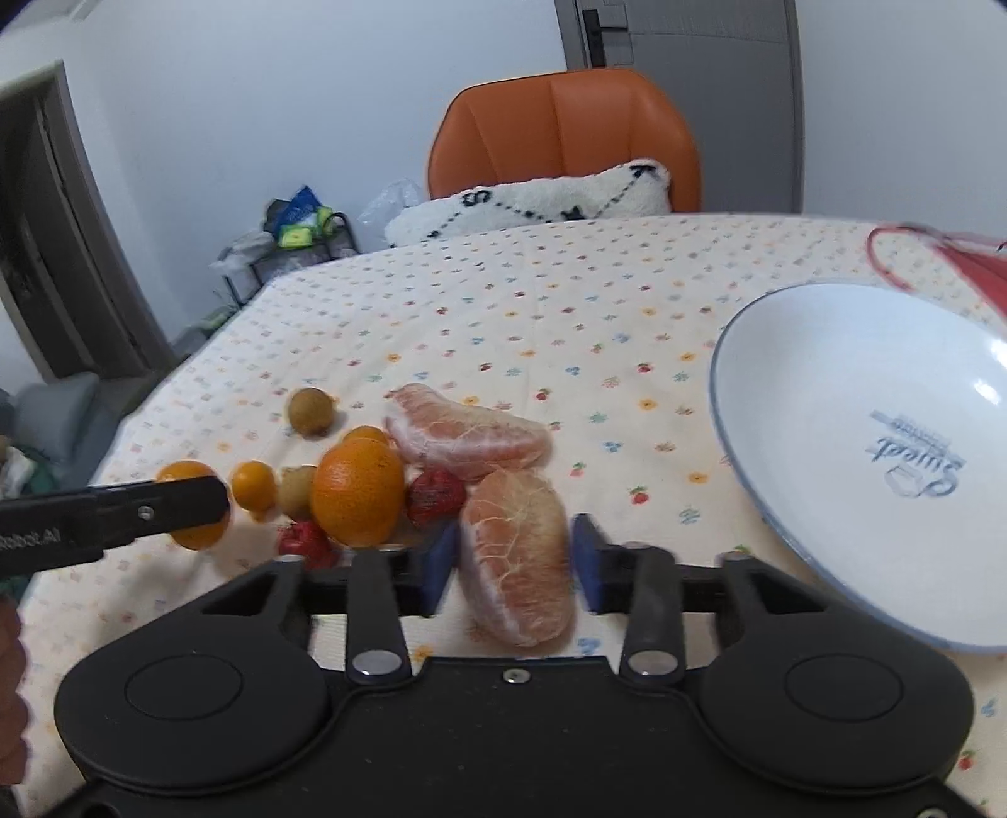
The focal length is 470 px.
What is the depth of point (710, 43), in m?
1.17
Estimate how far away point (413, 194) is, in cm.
155.1
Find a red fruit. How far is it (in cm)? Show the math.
Position in the image: (434, 497)
Edge pixels: (407, 503), (465, 487)
Size in the image = √((465 − 407)² + (503 − 487)²) = 60 px
Physical size ≈ 2.3 cm
Depth = focal length × physical size / size in the image = 470 × 2.3 / 60 = 18.0 cm
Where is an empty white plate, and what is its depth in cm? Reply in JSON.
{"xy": [817, 352], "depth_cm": 20.0}
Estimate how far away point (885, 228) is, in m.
0.35
